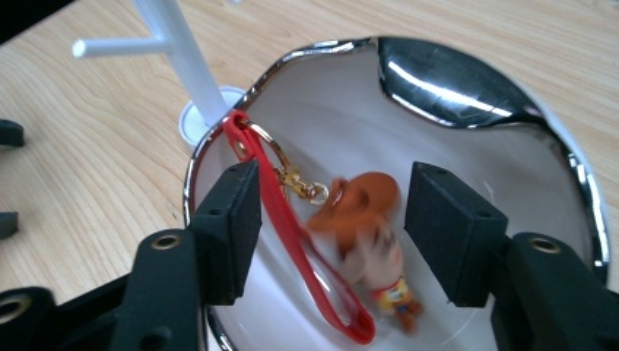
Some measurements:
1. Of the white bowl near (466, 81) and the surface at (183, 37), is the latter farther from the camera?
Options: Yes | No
Yes
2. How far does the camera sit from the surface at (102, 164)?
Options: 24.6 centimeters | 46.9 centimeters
24.6 centimeters
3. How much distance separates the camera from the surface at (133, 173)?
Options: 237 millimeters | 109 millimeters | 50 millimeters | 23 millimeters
237 millimeters
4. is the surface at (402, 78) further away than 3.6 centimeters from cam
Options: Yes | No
Yes
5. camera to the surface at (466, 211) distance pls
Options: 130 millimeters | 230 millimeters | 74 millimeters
74 millimeters
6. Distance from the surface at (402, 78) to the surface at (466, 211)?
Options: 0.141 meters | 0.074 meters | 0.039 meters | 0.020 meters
0.039 meters
